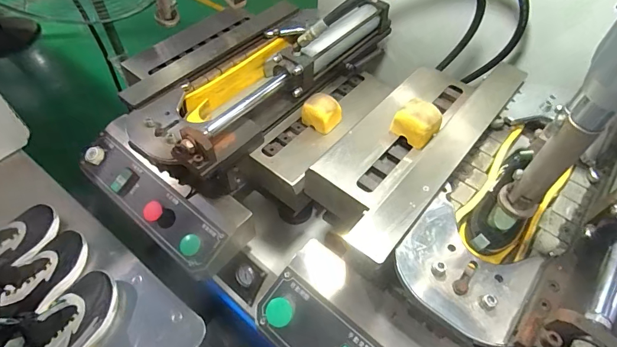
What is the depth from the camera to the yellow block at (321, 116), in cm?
73.1
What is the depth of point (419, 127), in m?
0.59
